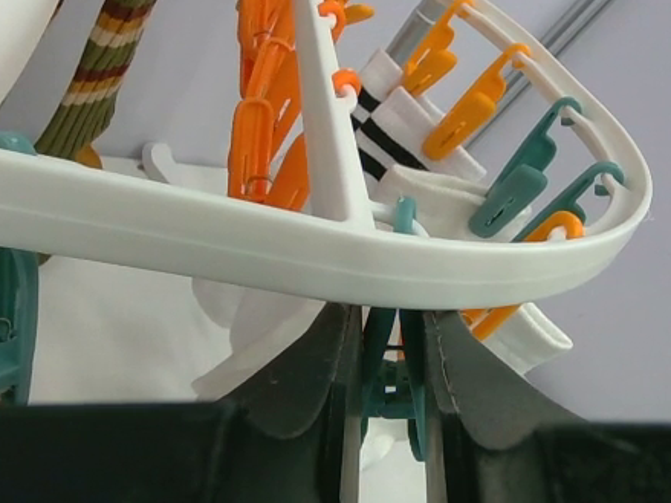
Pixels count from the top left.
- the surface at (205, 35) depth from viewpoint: 636 mm
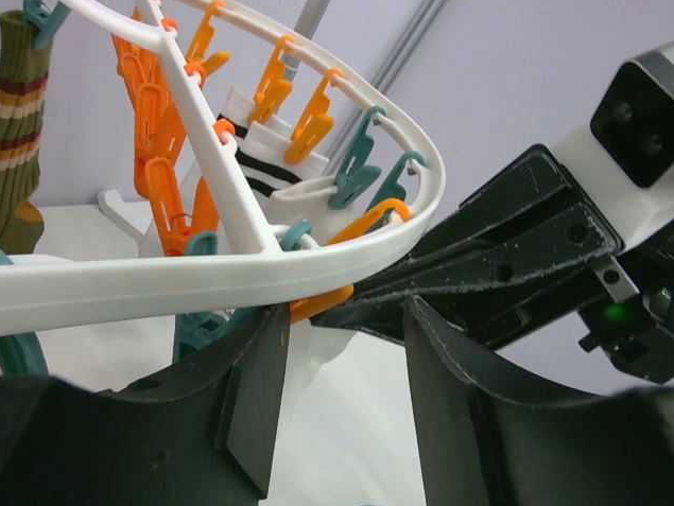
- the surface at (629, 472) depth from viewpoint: 34 mm
